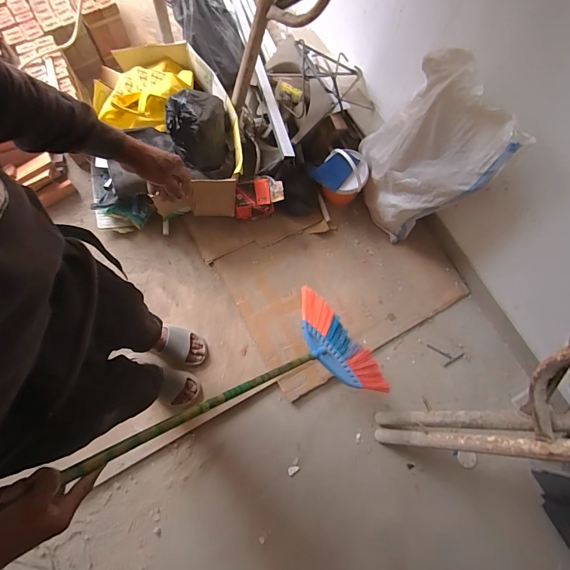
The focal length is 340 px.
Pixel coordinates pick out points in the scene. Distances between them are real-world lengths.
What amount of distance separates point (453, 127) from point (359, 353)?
642mm

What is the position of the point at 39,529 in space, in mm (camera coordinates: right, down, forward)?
(-289, 287, 394)

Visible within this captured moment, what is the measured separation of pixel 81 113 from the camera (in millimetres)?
405

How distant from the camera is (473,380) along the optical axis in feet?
4.045

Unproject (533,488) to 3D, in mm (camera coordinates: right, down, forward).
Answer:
(783, 641, 1163)

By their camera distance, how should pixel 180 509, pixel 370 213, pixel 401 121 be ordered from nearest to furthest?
1. pixel 401 121
2. pixel 180 509
3. pixel 370 213

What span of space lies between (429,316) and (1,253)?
1281 mm

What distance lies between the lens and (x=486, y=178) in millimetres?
877

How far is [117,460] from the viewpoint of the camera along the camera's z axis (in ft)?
3.486

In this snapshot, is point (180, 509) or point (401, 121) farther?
point (180, 509)

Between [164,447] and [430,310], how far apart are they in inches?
40.46

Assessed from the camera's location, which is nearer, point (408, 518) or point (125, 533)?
point (125, 533)

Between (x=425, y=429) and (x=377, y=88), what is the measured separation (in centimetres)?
119.9

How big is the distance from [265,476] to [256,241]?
0.790 meters

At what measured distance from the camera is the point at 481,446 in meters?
0.831

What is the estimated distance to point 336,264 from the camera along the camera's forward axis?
1277mm

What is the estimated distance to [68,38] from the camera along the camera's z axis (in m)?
1.101

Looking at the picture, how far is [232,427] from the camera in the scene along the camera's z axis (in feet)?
3.742

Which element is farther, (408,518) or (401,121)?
(408,518)

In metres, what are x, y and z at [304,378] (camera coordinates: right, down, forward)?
(0.064, 0.316, 1.182)

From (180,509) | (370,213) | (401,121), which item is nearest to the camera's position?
(401,121)

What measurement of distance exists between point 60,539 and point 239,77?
4.973ft

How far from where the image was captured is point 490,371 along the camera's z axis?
125.1 centimetres
